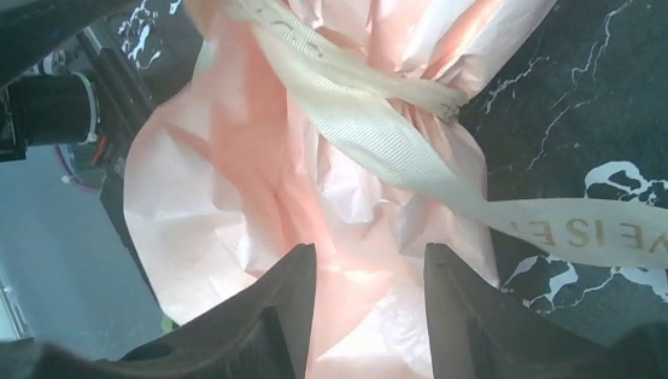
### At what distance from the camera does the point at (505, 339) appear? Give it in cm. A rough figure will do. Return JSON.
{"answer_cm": 7}

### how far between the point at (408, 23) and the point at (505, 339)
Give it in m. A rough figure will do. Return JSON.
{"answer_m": 0.12}

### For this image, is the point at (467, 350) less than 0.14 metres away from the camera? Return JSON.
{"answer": true}

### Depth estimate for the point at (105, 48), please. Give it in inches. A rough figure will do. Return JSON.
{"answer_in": 19}

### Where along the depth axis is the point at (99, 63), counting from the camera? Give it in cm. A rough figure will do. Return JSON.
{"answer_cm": 48}

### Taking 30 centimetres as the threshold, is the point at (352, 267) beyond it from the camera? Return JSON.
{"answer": false}

